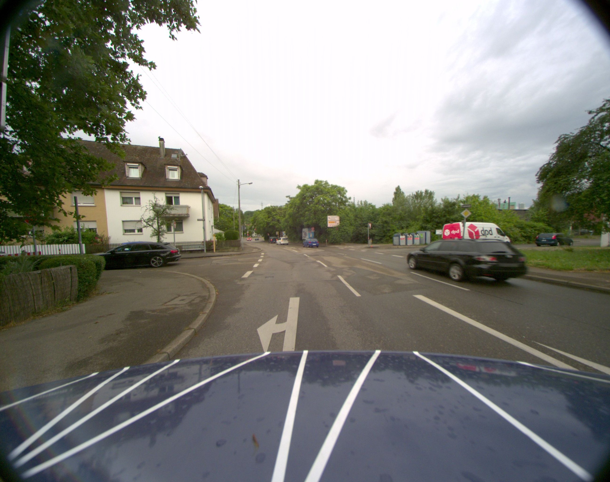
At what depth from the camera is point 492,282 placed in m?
5.95

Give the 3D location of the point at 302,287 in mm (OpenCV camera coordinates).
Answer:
(-106, 1509, 7267)

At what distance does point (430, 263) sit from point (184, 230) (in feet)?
76.7

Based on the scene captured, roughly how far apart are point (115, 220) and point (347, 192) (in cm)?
3146

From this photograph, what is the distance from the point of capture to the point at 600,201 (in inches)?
364

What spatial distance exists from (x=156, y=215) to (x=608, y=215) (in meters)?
28.4

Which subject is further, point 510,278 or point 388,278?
point 388,278

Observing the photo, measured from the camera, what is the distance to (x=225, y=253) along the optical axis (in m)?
20.3

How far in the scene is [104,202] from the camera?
20701 millimetres

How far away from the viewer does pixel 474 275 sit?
6.54m

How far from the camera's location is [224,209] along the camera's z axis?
243ft

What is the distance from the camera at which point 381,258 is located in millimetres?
16003

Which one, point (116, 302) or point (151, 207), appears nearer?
point (116, 302)

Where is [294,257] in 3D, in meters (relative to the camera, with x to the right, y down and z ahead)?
(-1.00, 1.16, 17.78)

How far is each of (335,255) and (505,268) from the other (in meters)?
13.0

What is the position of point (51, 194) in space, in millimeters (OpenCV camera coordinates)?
(-6364, -1230, 5355)

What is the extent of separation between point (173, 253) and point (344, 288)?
1072 centimetres

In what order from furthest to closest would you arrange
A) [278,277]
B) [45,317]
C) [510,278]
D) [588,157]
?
[588,157]
[278,277]
[510,278]
[45,317]

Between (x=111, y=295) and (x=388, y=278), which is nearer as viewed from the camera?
(x=111, y=295)

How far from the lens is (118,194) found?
21.1 metres

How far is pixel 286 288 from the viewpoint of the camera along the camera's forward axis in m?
7.29

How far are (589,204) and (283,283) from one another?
1392 cm

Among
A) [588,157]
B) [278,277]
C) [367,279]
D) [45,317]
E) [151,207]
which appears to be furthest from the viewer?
[151,207]
